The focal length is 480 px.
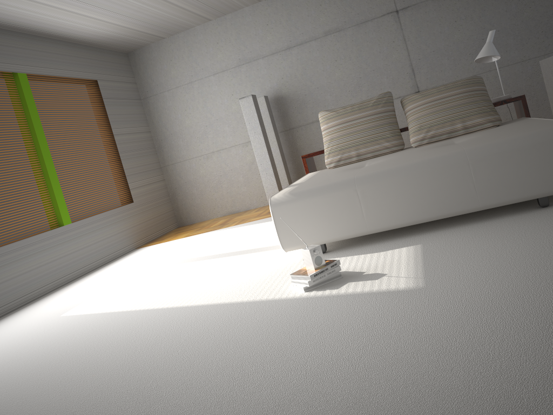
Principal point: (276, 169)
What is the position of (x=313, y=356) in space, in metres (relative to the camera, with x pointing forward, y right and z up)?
(1.98, 0.15, -0.78)

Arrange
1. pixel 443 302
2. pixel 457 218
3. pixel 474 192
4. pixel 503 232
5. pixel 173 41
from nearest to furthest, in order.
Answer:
pixel 443 302
pixel 503 232
pixel 474 192
pixel 457 218
pixel 173 41

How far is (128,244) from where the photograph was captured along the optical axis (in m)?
6.93

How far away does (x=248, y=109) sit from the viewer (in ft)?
22.2

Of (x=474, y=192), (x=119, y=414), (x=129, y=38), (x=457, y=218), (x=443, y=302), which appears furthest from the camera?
(x=129, y=38)

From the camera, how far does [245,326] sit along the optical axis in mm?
2563

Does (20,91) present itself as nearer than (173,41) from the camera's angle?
Yes

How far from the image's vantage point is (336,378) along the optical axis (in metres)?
1.76

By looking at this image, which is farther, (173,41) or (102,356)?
(173,41)

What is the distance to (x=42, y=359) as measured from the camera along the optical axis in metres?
3.00

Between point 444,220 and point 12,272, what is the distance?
14.2 feet

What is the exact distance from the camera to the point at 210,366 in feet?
7.15

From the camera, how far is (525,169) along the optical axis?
3.11 m

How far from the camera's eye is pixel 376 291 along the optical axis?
252cm

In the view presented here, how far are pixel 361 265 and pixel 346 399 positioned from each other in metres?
1.50

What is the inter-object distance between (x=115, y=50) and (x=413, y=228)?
20.2 ft

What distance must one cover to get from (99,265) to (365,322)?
4.93 metres

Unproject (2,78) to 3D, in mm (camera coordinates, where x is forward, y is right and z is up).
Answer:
(5819, -3341, 1111)

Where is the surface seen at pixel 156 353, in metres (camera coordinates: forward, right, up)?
(2.54, -0.64, -0.98)

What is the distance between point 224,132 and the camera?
7921mm

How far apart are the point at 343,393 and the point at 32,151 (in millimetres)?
5378

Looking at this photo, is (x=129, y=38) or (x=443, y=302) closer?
(x=443, y=302)

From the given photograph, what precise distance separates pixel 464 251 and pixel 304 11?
5.45m
